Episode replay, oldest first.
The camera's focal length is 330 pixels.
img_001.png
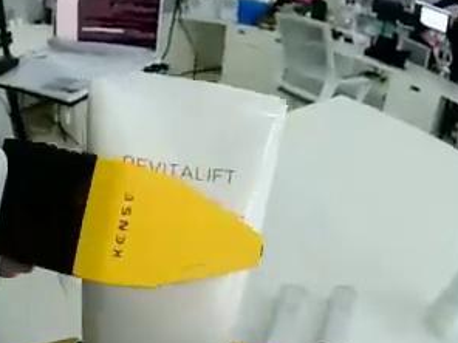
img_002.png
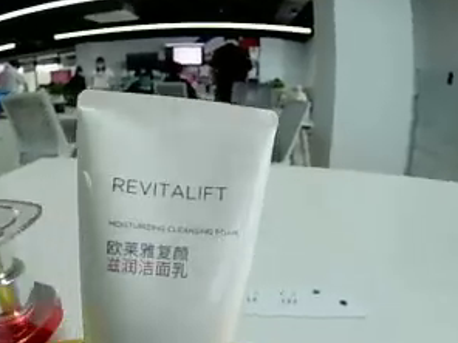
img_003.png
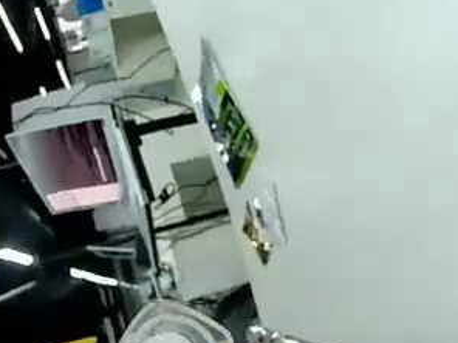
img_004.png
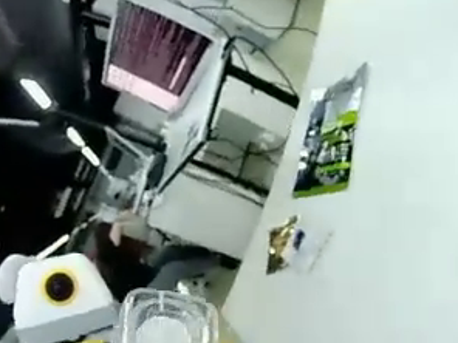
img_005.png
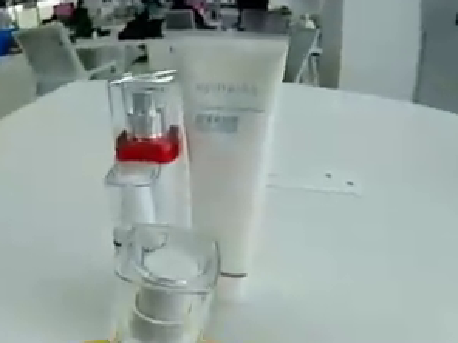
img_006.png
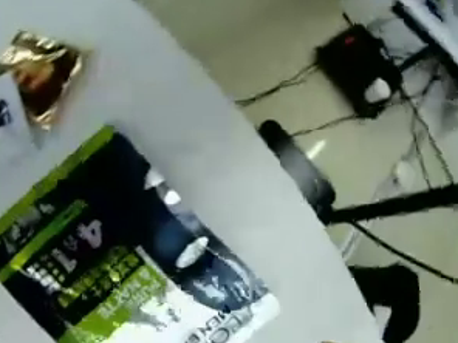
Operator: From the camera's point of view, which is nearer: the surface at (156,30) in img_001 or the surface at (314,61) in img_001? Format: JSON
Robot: {"result": "surface at (156,30) in img_001"}
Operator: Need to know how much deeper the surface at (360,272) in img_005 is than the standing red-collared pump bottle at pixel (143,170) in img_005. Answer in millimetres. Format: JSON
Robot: {"result_mm": 106}
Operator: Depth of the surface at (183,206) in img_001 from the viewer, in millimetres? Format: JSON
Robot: {"result_mm": 64}
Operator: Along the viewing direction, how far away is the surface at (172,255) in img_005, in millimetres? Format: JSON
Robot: {"result_mm": 85}
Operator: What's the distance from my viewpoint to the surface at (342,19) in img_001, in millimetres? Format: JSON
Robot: {"result_mm": 4816}
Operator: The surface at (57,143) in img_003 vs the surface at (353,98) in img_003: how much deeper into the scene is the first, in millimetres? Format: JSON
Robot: {"result_mm": 483}
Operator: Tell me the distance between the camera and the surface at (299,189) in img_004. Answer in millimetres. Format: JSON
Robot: {"result_mm": 404}
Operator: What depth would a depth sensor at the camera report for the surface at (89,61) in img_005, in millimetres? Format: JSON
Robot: {"result_mm": 2257}
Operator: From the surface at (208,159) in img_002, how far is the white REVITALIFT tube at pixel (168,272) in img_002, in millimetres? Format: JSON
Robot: {"result_mm": 28}
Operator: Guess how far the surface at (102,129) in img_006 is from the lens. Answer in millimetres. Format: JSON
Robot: {"result_mm": 188}
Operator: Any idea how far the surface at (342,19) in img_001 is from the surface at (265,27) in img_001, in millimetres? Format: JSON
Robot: {"result_mm": 2938}
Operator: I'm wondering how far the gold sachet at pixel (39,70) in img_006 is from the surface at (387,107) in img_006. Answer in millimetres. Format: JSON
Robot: {"result_mm": 1546}
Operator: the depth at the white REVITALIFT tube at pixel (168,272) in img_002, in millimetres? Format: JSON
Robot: {"result_mm": 74}
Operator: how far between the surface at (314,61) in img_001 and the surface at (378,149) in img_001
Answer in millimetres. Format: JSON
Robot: {"result_mm": 1301}
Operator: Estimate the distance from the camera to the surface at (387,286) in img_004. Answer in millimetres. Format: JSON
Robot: {"result_mm": 209}
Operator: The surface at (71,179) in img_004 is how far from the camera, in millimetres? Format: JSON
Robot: {"result_mm": 4846}
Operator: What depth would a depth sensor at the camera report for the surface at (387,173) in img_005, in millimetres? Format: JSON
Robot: {"result_mm": 462}
